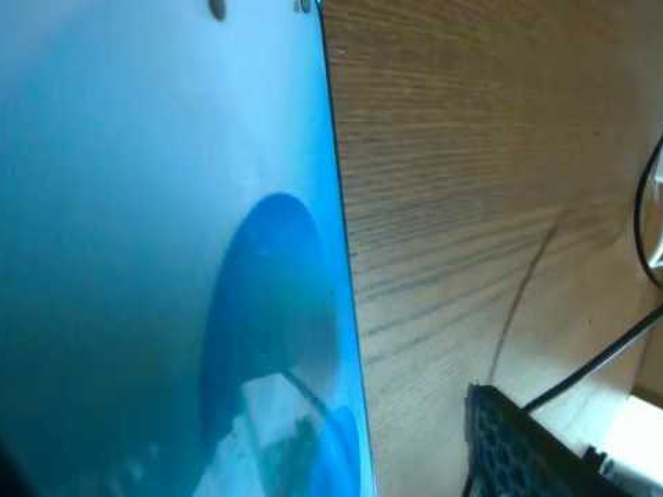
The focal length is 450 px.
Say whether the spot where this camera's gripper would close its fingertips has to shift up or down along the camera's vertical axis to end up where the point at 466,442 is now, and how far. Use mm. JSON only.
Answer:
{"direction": "down", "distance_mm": 55}

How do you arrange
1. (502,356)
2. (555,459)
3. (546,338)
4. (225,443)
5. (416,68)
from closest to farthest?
(555,459) < (225,443) < (416,68) < (502,356) < (546,338)

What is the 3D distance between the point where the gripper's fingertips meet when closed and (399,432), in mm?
68

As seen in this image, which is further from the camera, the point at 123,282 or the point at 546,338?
the point at 546,338

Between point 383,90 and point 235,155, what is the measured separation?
0.152 ft

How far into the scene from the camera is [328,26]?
0.092 m

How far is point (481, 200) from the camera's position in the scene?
155mm

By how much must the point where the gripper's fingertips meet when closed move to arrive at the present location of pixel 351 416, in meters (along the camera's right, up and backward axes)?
(-0.002, -0.012, -0.029)

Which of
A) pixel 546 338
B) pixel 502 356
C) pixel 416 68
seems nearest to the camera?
pixel 416 68

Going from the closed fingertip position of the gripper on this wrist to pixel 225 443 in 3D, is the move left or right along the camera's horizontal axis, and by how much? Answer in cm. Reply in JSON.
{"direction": "left", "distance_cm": 2.8}

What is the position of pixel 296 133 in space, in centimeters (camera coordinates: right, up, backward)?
(-0.7, 2.2, -8.8)

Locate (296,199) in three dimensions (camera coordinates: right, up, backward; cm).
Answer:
(-0.7, 1.0, -9.2)

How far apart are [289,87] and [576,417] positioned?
438 mm

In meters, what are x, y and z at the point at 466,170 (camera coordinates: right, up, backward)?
(0.044, 0.025, -0.143)

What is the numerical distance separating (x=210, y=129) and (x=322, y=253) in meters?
0.039

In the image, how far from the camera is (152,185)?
7.0cm

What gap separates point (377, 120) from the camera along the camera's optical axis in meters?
0.109

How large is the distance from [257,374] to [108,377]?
0.030 metres

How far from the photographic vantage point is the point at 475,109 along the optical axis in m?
0.138

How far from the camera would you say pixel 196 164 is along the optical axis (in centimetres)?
7.4

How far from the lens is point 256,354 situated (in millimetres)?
91

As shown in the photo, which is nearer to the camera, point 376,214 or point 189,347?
point 189,347

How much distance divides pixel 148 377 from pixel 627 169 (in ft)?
1.063

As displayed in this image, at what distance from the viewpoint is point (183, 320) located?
0.253 feet

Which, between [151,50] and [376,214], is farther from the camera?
[376,214]

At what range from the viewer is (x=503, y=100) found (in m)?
0.149

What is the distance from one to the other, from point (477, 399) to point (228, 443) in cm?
5.0
